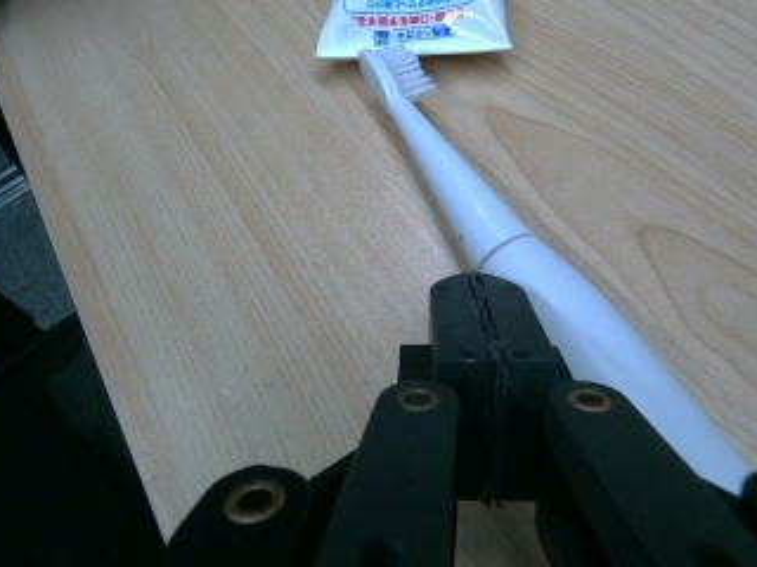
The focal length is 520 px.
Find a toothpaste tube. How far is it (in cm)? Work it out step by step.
Pixel: (436, 27)
Edge pixels: (322, 29), (507, 29)
Apparent span = 507 − 322 = 185 px
Physical span ≈ 5.8 cm
Depth = focal length × physical span / apparent span = 520 × 5.8 / 185 = 16.3 cm
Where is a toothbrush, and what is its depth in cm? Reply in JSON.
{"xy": [609, 357], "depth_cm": 8.5}
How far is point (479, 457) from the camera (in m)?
0.078
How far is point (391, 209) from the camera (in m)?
0.140
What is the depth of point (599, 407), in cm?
6.9
